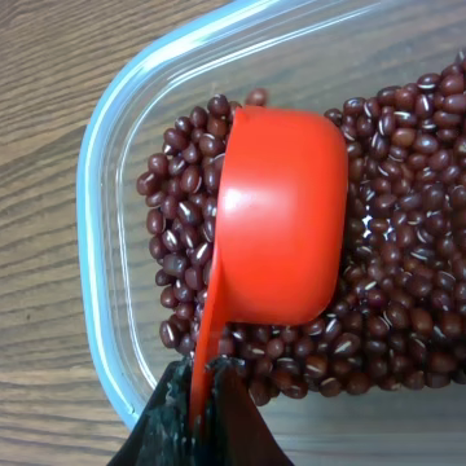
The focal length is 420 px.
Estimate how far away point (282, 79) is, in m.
0.18
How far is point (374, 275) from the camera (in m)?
0.13
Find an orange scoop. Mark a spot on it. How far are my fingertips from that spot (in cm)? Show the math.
Where the fingertips would meet: at (210, 385), depth ≈ 9.5 cm
Orange scoop: at (282, 196), depth ≈ 9.6 cm
Ahead = object depth - fingertip depth = 9.6 - 9.5 = 0.1 cm
Right of the fingertips ≈ 1.6 cm
Down from the fingertips ≈ -4.3 cm
Straight-line distance = √(ahead² + right² + down²) = √(0.1² + 1.6² + (-4.3)²) = 4.6 cm
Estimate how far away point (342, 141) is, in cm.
10.6
